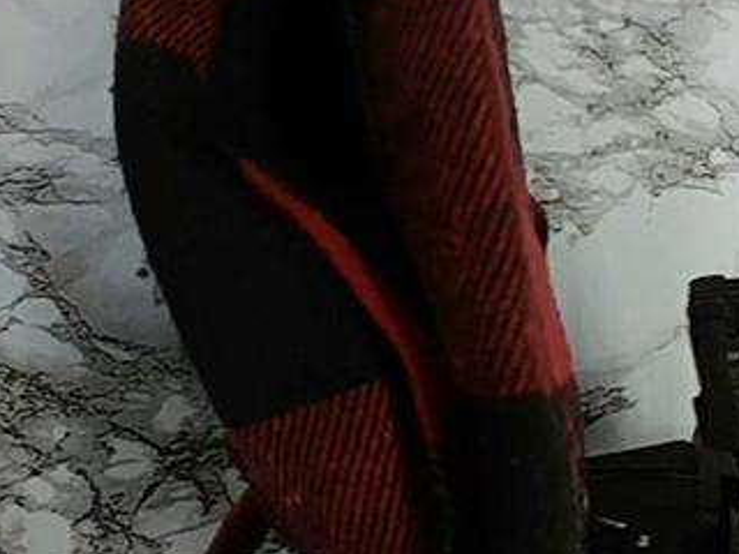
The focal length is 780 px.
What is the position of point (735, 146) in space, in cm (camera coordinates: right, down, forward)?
(19.1, -6.9, 37.4)

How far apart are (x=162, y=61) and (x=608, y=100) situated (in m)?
0.311

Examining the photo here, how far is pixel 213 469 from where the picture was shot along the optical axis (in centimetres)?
28.2

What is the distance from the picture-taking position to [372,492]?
73mm

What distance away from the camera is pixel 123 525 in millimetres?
269

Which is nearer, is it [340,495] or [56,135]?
[340,495]

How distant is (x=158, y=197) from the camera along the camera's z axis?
76 millimetres

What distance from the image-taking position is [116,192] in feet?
0.914

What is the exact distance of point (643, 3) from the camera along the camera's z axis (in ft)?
1.190

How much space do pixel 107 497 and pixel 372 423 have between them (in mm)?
228

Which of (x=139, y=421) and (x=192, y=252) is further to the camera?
(x=139, y=421)

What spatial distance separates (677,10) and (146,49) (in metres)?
0.365

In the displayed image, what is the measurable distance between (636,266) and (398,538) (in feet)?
0.987

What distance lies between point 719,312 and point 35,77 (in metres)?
0.252

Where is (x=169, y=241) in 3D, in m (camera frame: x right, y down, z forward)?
(-0.020, -0.003, 0.076)

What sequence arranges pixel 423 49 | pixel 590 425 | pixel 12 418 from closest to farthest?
1. pixel 423 49
2. pixel 12 418
3. pixel 590 425

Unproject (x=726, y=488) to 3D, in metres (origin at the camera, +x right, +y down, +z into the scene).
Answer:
(0.125, 0.077, 0.251)

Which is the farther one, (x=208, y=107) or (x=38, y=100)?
(x=38, y=100)

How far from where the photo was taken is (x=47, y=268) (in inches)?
10.58

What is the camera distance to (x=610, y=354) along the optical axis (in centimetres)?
33.8

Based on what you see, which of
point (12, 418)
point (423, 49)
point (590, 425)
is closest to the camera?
point (423, 49)

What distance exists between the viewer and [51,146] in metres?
0.272
